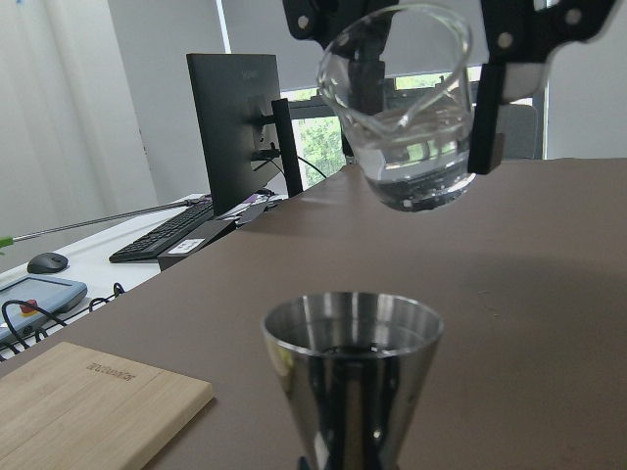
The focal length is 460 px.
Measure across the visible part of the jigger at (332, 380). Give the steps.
Actual size ≈ 3.3 cm
Opposite edges: (280, 380), (423, 380)
Size in the image = 423 - 280 = 143 px
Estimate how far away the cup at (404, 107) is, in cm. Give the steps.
Actual size ≈ 4.5 cm
Opposite edges: (333, 109), (470, 106)
Size in the image = √((470 - 333)² + (109 - 106)²) = 137 px
Depth = focal length × actual size / size in the image = 460 × 4.5 / 137 = 15.1 cm
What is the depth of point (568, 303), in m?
0.513
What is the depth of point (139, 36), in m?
2.217
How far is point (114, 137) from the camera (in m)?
2.315
